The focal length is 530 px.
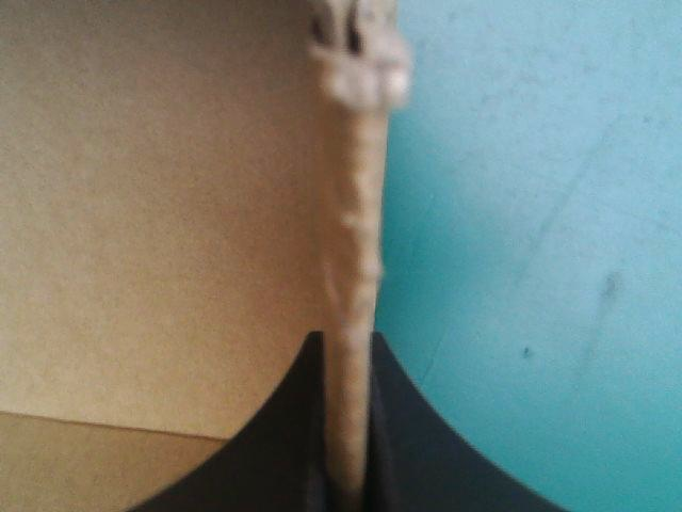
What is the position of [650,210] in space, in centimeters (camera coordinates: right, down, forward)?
(10.9, -0.7, 18.6)

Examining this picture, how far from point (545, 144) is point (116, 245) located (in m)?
0.17

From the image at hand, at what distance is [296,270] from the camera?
199mm

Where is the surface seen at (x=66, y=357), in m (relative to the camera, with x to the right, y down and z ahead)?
(-0.111, 0.051, 0.216)

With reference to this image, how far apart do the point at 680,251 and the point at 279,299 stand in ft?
0.47

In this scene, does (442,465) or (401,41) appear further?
(401,41)

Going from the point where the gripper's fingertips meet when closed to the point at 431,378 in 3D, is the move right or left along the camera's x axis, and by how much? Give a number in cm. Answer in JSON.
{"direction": "right", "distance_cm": 3.4}

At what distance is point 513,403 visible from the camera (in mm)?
202

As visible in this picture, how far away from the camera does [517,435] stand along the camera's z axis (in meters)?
0.20

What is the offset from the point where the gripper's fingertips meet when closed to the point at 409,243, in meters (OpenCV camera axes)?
(0.025, -0.027, 0.075)

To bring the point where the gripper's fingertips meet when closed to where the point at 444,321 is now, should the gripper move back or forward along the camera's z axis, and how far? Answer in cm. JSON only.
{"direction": "forward", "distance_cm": 7.8}

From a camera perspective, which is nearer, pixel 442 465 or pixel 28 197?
pixel 442 465

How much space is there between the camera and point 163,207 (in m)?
0.20

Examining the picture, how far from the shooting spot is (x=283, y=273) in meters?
0.20

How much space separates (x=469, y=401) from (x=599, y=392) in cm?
4.7

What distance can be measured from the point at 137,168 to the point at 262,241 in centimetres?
5.5

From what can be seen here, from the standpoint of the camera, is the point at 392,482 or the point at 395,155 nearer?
the point at 392,482

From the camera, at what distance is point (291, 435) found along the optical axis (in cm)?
7.7

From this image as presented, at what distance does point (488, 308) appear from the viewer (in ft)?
0.65

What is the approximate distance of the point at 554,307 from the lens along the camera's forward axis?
0.20 metres

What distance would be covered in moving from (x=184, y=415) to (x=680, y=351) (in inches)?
7.43

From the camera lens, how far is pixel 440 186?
19.3 cm

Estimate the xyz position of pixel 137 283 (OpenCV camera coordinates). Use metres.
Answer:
(-0.079, 0.020, 0.208)

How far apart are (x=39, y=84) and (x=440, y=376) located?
7.40 inches

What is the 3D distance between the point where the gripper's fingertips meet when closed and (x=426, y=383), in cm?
9.3
